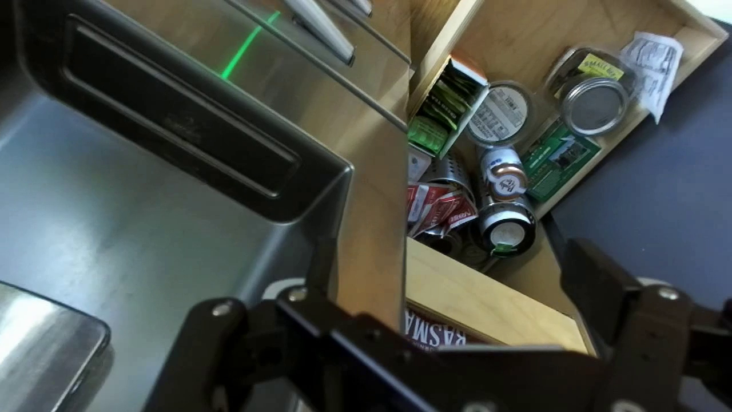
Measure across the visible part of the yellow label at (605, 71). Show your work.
Real size ≈ 6.5 cm
Endpoints: (583, 60), (619, 78)
Size in pixels = √((619 - 583)² + (78 - 60)²) = 40 px
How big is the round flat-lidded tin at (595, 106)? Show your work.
Real size ≈ 9.1 cm
Endpoints: (561, 106), (627, 106)
Size in pixels = 627 - 561 = 66 px
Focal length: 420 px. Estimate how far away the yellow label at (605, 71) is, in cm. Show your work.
Depth = focal length · real size / size in pixels = 420 · 6.5 / 40 = 68.2 cm
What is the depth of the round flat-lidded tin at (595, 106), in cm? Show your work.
Depth = focal length · real size / size in pixels = 420 · 9.1 / 66 = 57.9 cm
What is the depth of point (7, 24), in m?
0.253
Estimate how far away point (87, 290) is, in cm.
24.9
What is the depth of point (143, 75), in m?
0.282
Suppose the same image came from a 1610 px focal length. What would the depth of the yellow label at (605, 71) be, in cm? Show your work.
Depth = focal length · real size / size in pixels = 1610 · 6.5 / 40 = 261.6 cm
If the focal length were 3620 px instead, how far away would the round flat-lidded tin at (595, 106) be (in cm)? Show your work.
Depth = focal length · real size / size in pixels = 3620 · 9.1 / 66 = 499.1 cm
